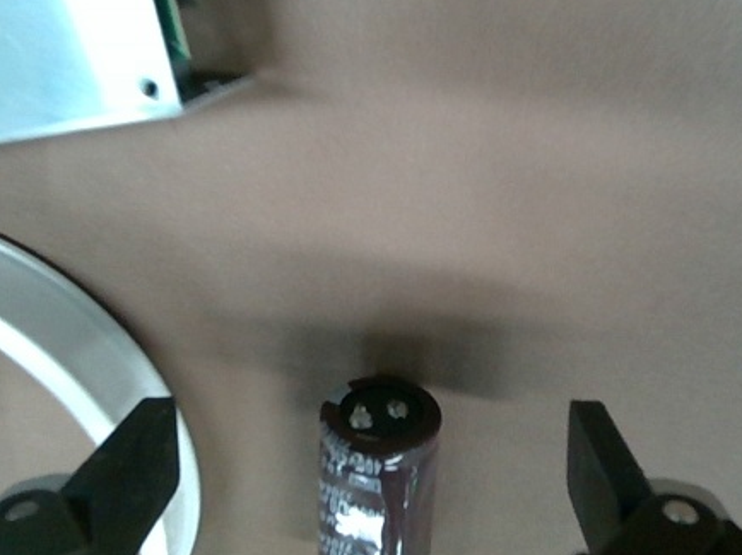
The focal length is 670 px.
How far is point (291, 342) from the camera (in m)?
0.177
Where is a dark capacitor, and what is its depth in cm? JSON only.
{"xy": [376, 489], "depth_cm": 15.2}
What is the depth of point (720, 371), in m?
0.166
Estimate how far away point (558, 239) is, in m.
0.160
